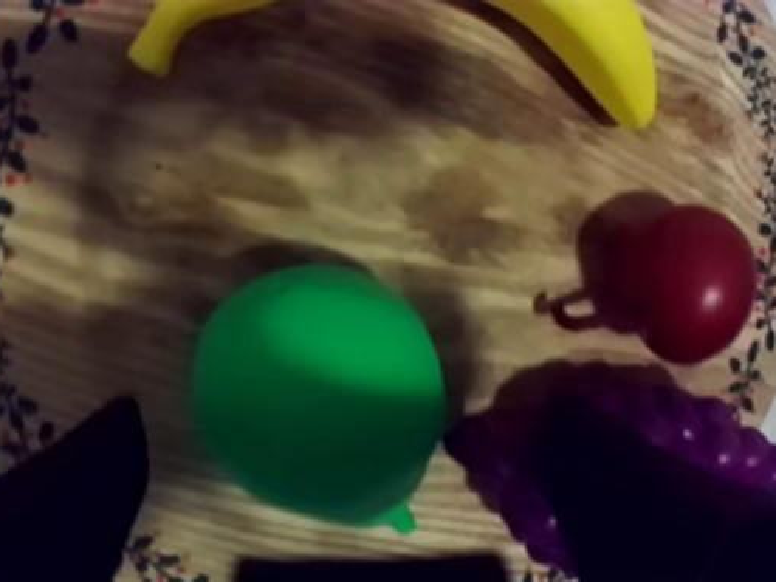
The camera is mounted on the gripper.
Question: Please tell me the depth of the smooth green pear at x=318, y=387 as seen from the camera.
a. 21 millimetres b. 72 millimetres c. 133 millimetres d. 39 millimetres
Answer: c

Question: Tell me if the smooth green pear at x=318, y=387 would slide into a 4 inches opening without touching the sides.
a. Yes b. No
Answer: a

